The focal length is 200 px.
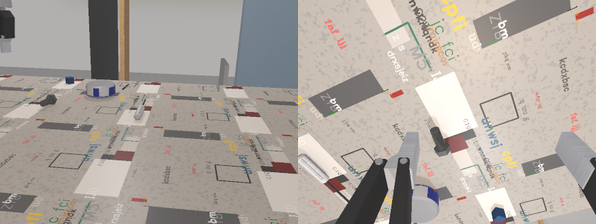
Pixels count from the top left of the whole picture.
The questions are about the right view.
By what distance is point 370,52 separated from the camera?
267 mm

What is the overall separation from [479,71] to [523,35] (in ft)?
0.24

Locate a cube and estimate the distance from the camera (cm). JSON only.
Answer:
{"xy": [498, 214], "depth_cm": 42.7}

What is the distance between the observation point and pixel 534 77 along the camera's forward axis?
288mm

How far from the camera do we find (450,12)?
0.24 m

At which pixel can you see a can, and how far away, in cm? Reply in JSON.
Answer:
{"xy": [424, 203], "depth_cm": 37.8}

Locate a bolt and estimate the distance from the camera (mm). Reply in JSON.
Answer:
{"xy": [439, 142], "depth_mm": 323}

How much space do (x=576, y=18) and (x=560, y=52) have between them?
0.143 ft

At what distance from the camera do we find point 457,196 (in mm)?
423

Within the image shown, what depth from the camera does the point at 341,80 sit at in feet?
0.94

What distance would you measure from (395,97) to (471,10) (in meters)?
0.16

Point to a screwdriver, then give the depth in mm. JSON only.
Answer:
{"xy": [316, 171], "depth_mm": 361}

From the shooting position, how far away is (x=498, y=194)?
42.0 cm

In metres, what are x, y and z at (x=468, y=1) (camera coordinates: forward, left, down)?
(0.238, -0.025, -0.134)

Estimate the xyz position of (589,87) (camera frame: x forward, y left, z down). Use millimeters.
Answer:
(298, -211, -37)

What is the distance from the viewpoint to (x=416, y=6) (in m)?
0.24

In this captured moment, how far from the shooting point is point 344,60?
272 mm
